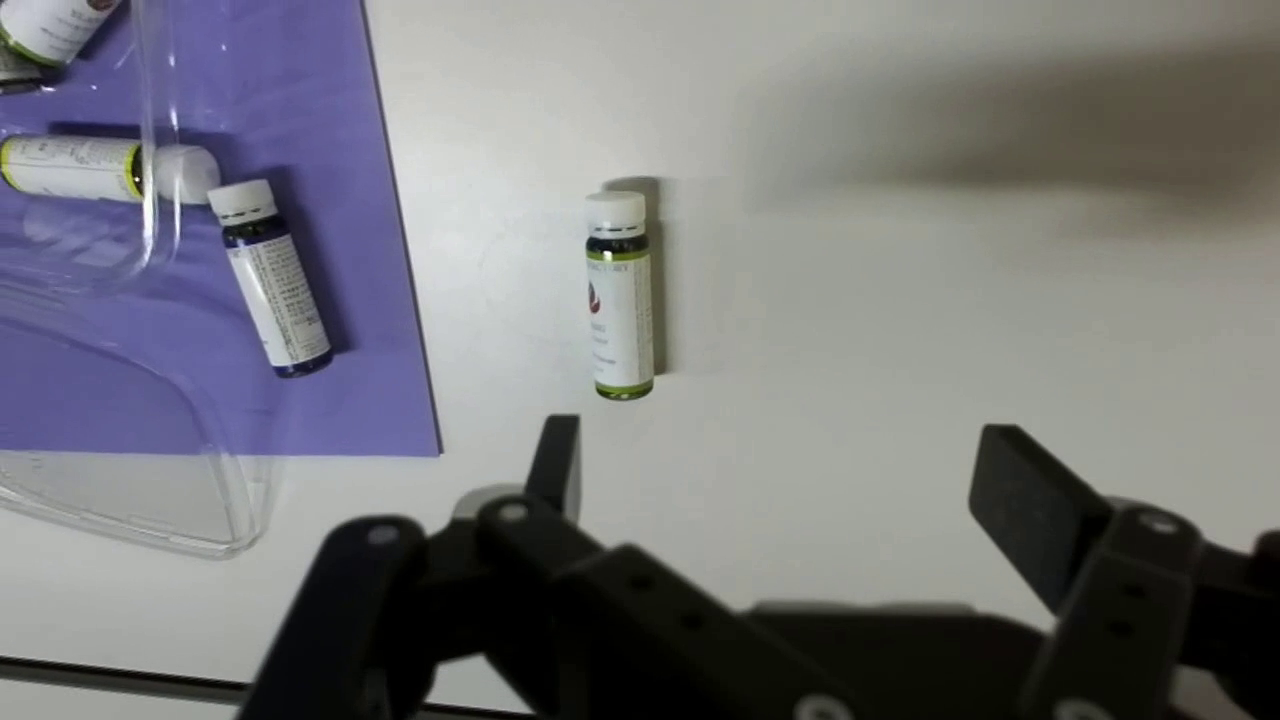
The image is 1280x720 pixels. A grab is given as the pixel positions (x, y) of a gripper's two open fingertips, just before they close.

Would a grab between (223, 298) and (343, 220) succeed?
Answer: Yes

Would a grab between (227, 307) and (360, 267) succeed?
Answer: Yes

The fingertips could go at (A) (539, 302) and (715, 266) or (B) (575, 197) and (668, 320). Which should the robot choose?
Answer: A

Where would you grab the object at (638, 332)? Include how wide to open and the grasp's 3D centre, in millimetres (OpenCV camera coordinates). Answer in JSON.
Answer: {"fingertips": [[570, 291], [682, 290]], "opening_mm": 44, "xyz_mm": [-7, -28, 287]}

